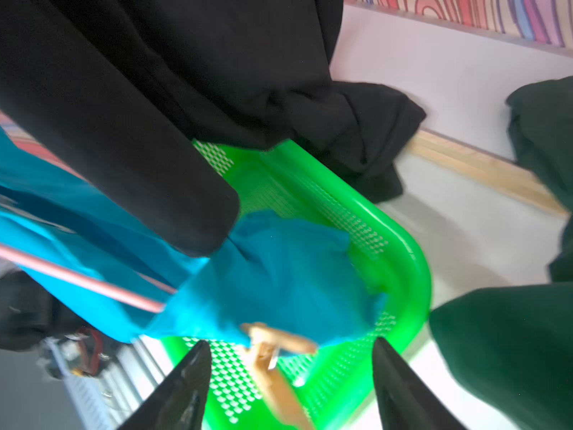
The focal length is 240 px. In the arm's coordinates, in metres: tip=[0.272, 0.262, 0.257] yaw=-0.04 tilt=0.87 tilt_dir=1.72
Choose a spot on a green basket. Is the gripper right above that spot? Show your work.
Green basket: at (279, 180)
Spot straight below the gripper: (334, 329)
Error right in the picture ~ -0.075 m
Error up in the picture ~ 0.209 m
Picture right, in the arm's axes = (cos(yaw), sin(yaw)) = (cos(-0.04), sin(-0.04)) = (0.999, -0.040)
Picture up, in the arm's axes = (-sin(yaw), cos(yaw)) = (0.040, 0.999)
Move = error right * picture right + error up * picture up = -0.075 * (0.999, -0.040) + 0.209 * (0.040, 0.999) = (-0.067, 0.212) m
Target = tip + move = (0.272, 0.262) + (-0.067, 0.212) = (0.205, 0.474) m
Distance to move = sqrt((-0.067)**2 + 0.212**2) = 0.222 m
Lined up (within 0.02 m)? 0.222 >= 0.02, so no
